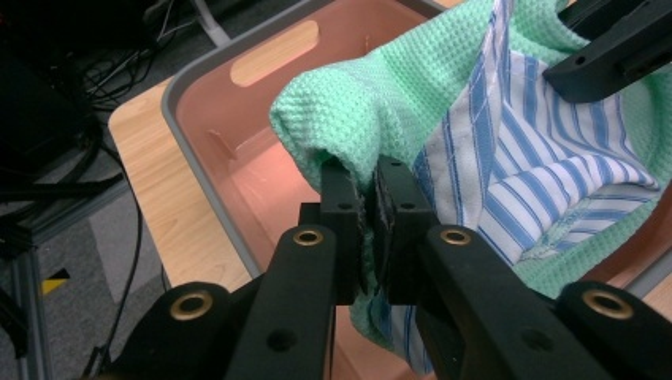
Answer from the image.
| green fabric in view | Yes. |
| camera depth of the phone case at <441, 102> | No phone case in this image. |
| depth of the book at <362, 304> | No book in view. |
